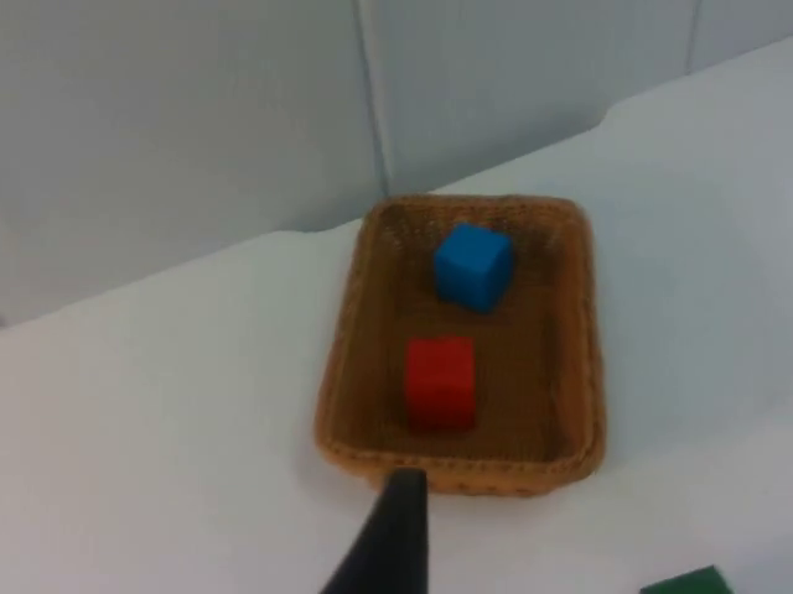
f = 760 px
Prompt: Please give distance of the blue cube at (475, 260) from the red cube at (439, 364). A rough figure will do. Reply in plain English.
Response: Somewhere around 115 mm.

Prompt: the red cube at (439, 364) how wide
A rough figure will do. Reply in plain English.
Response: 48 mm

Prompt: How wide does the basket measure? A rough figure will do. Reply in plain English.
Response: 194 mm or so.

